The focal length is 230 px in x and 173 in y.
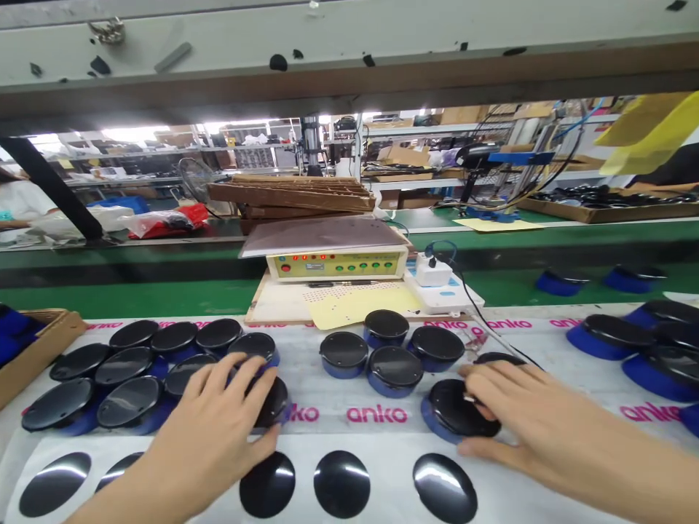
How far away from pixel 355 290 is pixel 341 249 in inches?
4.37

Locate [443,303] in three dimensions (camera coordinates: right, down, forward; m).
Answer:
(0.142, 0.084, 0.376)

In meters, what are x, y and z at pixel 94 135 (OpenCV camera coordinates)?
(-4.266, -2.809, 3.205)

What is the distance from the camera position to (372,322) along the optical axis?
32.6cm

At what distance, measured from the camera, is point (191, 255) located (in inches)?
32.17

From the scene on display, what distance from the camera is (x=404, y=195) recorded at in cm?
262.5

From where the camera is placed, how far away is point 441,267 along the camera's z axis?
1.287 ft

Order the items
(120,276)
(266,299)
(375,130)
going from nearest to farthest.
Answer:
(266,299), (120,276), (375,130)

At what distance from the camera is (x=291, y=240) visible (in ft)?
1.477

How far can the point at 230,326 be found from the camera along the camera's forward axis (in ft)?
0.996

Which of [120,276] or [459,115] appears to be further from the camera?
[459,115]

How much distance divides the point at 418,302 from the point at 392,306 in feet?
0.153

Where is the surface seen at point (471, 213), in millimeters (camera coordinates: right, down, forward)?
(463, -247, 950)

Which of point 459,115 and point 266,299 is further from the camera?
point 459,115

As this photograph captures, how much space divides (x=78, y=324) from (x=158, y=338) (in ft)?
0.623

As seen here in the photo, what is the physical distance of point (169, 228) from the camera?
2.415ft

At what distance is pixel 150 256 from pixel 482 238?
1.174m

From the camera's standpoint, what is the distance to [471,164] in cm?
120.4

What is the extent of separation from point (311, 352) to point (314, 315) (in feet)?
0.241

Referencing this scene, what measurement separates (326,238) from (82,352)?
1.390 feet

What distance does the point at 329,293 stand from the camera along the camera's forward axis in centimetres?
43.2

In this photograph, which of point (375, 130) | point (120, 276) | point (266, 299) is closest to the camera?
point (266, 299)
